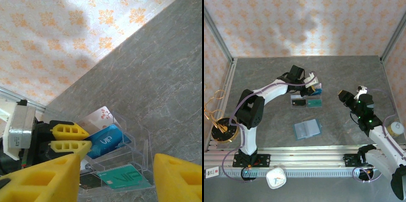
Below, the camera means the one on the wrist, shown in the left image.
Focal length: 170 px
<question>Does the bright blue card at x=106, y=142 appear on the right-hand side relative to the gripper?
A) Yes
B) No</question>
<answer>B</answer>
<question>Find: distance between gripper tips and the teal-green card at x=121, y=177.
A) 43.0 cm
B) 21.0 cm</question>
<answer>B</answer>
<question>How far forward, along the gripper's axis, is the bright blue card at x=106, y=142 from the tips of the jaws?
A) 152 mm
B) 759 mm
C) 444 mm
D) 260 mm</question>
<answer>A</answer>
